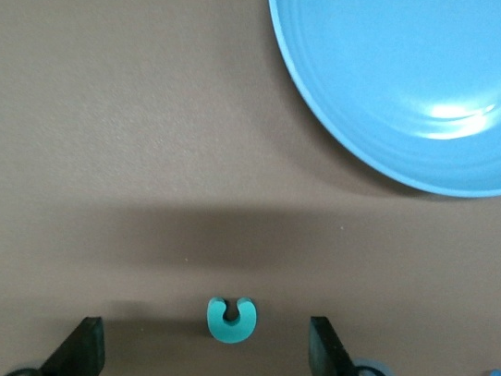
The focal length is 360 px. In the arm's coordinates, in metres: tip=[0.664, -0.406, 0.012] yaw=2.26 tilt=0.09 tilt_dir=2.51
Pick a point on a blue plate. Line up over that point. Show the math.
Blue plate: at (402, 54)
Going straight down, the gripper lands at: (206, 311)
Gap right in the image ≈ 0.108 m
Gap up in the image ≈ 0.131 m
Image right, in the arm's axes = (cos(yaw), sin(yaw)) = (cos(2.26), sin(2.26)) = (-0.636, 0.772)
Image up, in the arm's axes = (-sin(yaw), cos(yaw)) = (-0.772, -0.636)
Move = gap right · image right + gap up · image up = 0.108 · (-0.636, 0.772) + 0.131 · (-0.772, -0.636) = (-0.170, 0.000) m
Goal = tip + move = (0.664, -0.406) + (-0.170, 0.000) = (0.494, -0.406) m
Distance to move = √((-0.170)² + 0.000²) = 0.170 m
Already lined up (within 0.02 m)? 0.170 ≥ 0.02, so no
